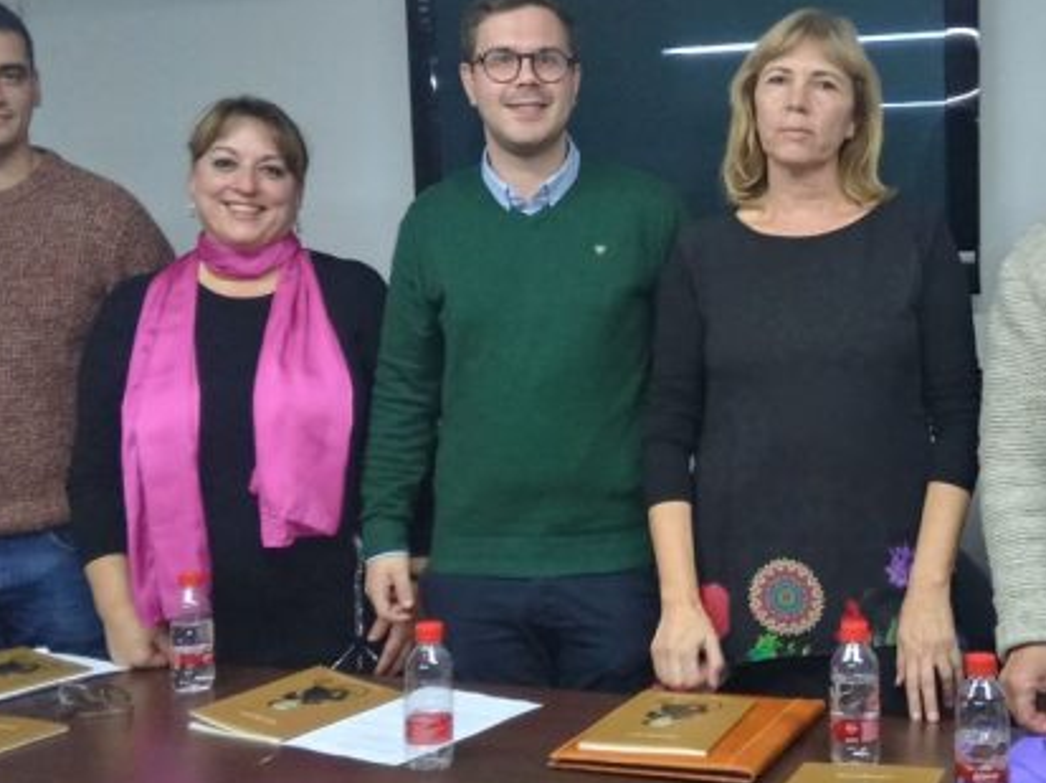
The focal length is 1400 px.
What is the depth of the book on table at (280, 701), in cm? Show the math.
Edge pixels: (190, 723), (397, 690)
Physical size ≈ 28.1 cm
Size in the image = √((397 − 190)² + (723 − 690)²) = 210 px
Distance = focal length × physical size / size in the image = 1400 × 28.1 / 210 = 187.3 cm
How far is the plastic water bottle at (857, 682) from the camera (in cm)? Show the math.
Edge pixels: (855, 602), (855, 763)
Physical size ≈ 18.9 cm
Size in the image = 763 − 602 = 161 px
Distance = focal length × physical size / size in the image = 1400 × 18.9 / 161 = 164.3 cm
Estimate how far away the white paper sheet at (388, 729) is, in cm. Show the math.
Edge pixels: (285, 743), (538, 704)
Physical size ≈ 32.5 cm
Size in the image = √((538 − 285)² + (743 − 704)²) = 256 px
Distance = focal length × physical size / size in the image = 1400 × 32.5 / 256 = 177.7 cm
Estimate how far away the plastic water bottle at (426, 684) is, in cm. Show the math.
Edge pixels: (429, 618), (429, 769)
Physical size ≈ 18.2 cm
Size in the image = 769 − 618 = 151 px
Distance = focal length × physical size / size in the image = 1400 × 18.2 / 151 = 168.7 cm
